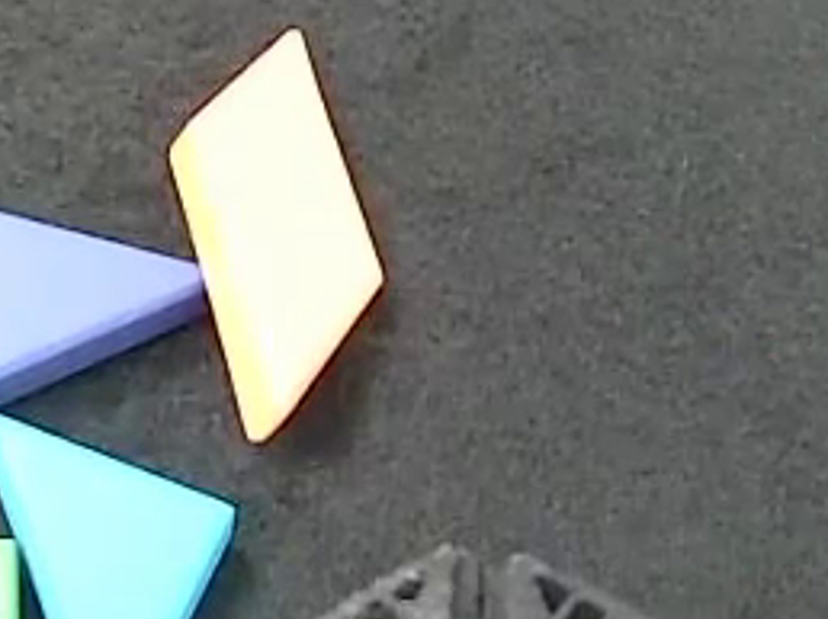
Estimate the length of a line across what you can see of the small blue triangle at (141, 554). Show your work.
Physical span ≈ 2.4 cm
Endpoints: (36, 593), (234, 521)
Span in the image = √((234 - 36)² + (593 - 521)²) = 211 px
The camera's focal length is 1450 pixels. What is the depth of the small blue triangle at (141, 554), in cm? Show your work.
Depth = focal length · physical span / span in the image = 1450 · 2.4 / 211 = 16.5 cm
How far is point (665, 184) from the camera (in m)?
0.24
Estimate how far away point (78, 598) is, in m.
0.17
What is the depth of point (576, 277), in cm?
22.4
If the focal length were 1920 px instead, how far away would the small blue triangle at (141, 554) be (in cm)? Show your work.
Depth = focal length · physical span / span in the image = 1920 · 2.4 / 211 = 21.8 cm
